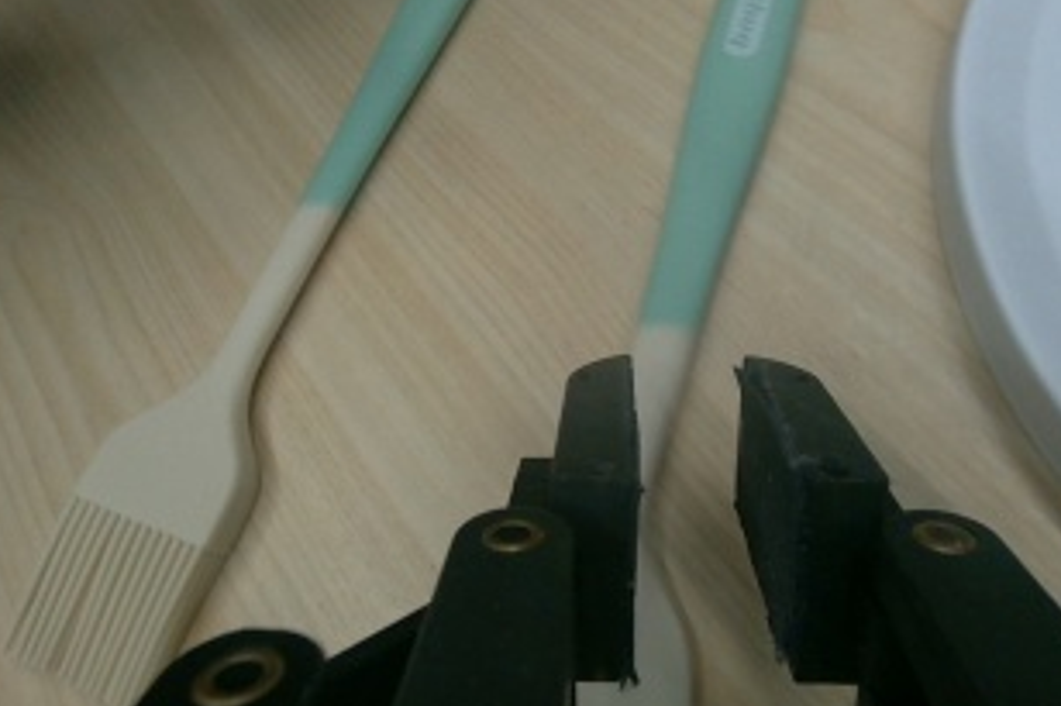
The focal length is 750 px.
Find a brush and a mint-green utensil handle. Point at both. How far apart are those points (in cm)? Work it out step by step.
Brush: at (153, 518), depth ≈ 13.3 cm
Mint-green utensil handle: at (759, 12), depth ≈ 15.1 cm
Gap in the image plane ≈ 15.0 cm
Depth gap = 15.1 - 13.3 = 1.8 cm
Total distance = sqrt(gap in the image plane^2 + depth gap^2) = sqrt(15.0^2 + 1.8^2) = 15.1 cm
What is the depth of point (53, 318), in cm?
16.0
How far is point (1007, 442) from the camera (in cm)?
12.3
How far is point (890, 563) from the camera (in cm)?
6.8
